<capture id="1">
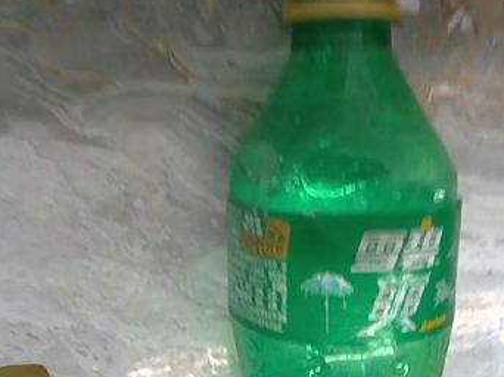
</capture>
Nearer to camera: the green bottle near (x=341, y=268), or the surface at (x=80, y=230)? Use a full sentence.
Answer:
Of the green bottle near (x=341, y=268) and the surface at (x=80, y=230), the camera is closer to the green bottle near (x=341, y=268).
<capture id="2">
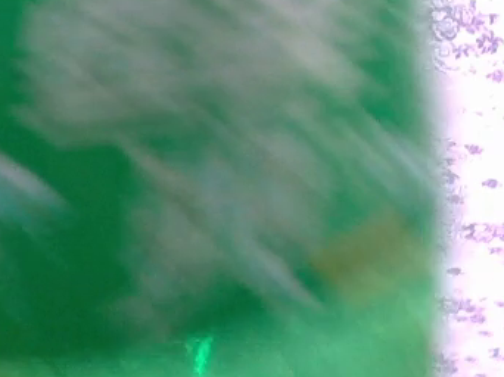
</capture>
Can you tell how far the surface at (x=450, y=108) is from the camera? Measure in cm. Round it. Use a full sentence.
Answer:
From the lens, the surface at (x=450, y=108) is about 36 centimeters away.
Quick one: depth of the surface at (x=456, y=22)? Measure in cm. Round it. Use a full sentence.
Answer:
The image puts the surface at (x=456, y=22) at a depth of 32 centimeters.
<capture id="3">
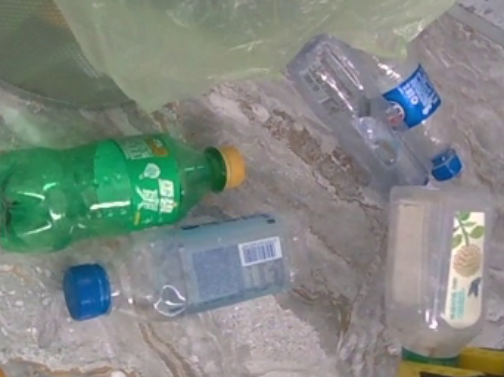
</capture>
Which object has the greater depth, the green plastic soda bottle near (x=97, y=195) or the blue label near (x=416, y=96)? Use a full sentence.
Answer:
For the green plastic soda bottle near (x=97, y=195) versus the blue label near (x=416, y=96), the deeper object is the blue label.
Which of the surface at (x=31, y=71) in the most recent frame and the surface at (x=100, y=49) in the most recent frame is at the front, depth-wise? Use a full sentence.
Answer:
In the comparison between the surface at (x=31, y=71) in the most recent frame and the surface at (x=100, y=49) in the most recent frame, the closer to the camera is the surface at (x=100, y=49) in the most recent frame.
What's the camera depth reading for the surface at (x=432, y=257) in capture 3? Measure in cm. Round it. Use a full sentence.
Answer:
The surface at (x=432, y=257) in capture 3 has a depth from the camera of 37 centimeters.
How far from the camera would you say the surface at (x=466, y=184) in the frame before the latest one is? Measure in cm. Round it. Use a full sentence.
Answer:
The surface at (x=466, y=184) in the frame before the latest one is at a depth of 41 centimeters.
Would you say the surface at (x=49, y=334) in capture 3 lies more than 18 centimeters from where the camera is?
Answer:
Yep
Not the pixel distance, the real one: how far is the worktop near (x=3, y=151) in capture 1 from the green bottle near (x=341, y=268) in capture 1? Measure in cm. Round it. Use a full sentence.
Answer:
From the worktop near (x=3, y=151) in capture 1 to the green bottle near (x=341, y=268) in capture 1 it is 11 centimeters.
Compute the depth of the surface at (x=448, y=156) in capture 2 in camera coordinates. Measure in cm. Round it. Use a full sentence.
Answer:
In camera coordinates, the surface at (x=448, y=156) in capture 2 has a depth of 39 centimeters.
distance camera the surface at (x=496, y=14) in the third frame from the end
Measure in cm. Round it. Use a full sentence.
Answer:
The z-distance from the camera to the surface at (x=496, y=14) in the third frame from the end is 15 centimeters.
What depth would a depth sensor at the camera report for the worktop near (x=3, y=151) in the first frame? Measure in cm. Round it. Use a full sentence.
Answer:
The range from the camera to the worktop near (x=3, y=151) in the first frame is 18 centimeters.
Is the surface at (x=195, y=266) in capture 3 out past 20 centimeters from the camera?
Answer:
Yep
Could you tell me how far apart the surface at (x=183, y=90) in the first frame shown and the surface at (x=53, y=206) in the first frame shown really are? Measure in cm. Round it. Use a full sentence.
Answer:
Between the surface at (x=183, y=90) in the first frame shown and the surface at (x=53, y=206) in the first frame shown, the distance is 5 centimeters.
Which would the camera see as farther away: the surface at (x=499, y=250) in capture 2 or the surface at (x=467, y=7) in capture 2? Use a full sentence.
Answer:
Of the two, the surface at (x=499, y=250) in capture 2 and the surface at (x=467, y=7) in capture 2, the farther is the surface at (x=499, y=250) in capture 2.
